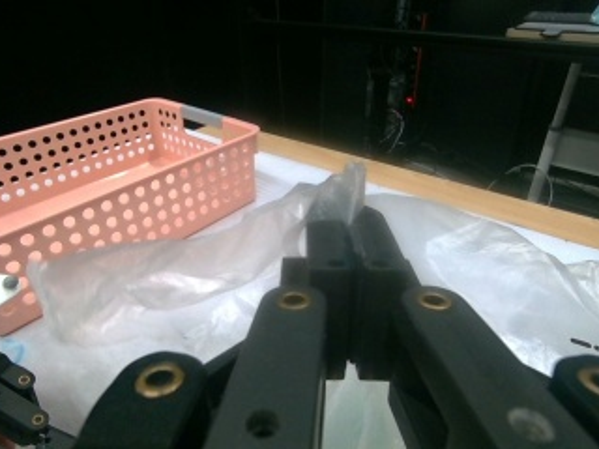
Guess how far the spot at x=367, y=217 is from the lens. I'd say 4.1 inches.
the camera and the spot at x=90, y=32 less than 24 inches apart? no
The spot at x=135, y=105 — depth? 20.6 inches or so.
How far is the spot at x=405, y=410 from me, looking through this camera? I'd say 2.9 inches.
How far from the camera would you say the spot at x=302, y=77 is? Around 59.3 inches.
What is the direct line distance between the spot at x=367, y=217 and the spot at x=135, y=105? Close to 19.7 inches.
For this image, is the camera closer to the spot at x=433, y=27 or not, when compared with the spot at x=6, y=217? no
